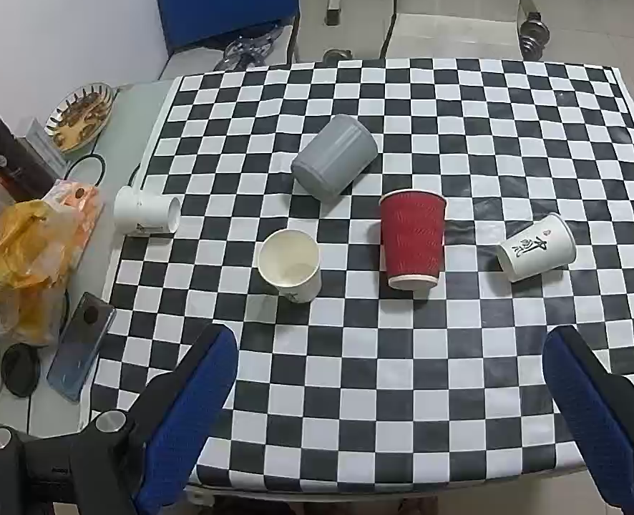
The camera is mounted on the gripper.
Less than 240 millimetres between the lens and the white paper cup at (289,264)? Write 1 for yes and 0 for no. 0
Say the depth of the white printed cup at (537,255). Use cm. 50.6 centimetres
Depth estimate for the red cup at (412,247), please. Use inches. 20.7 inches
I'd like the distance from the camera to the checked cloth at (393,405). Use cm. 51.5 centimetres
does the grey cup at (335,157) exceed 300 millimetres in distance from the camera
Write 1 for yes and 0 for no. 1
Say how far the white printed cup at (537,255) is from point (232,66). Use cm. 108.6 centimetres
